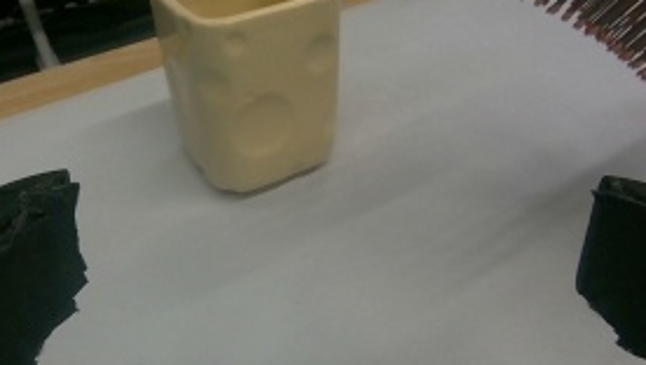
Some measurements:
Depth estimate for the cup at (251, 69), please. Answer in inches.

9.5 inches

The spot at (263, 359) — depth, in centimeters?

22.3 centimeters

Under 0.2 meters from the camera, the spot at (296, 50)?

Nope

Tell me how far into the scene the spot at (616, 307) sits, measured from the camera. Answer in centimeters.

8.8 centimeters

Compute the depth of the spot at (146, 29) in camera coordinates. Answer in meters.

1.834 meters

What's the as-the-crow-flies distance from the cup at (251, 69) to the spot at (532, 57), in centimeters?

27.8 centimeters

